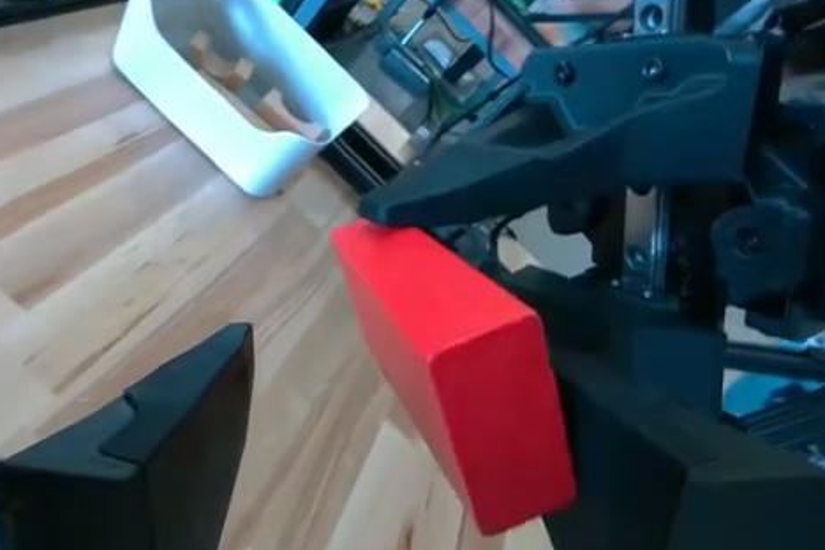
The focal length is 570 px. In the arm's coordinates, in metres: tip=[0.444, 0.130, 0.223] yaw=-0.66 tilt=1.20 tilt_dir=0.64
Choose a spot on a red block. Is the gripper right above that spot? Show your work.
Red block: pixel (455, 335)
Going straight down, the gripper lands at: (384, 353)
Error right in the image ~ -0.013 m (as if seen from straight overhead; perspective puts the point's pixel right of the landing spot)
Error up in the image ~ -0.019 m (as if seen from straight overhead; perspective puts the point's pixel above the landing spot)
Image right, in the arm's axes = (cos(yaw), sin(yaw)) = (cos(-0.66), sin(-0.66)) = (0.790, -0.613)
Image up, in the arm's axes = (-sin(yaw), cos(yaw)) = (0.613, 0.790)
Move = error right * image right + error up * image up = -0.013 * (0.790, -0.613) + (-0.019) * (0.613, 0.790) = (-0.022, -0.007) m
Target = tip + move = (0.444, 0.130) + (-0.022, -0.007) = (0.422, 0.123) m
Distance to move = sqrt((-0.022)**2 + (-0.007)**2) = 0.023 m
Lined up (within 0.02 m)? 0.023 >= 0.02, so no
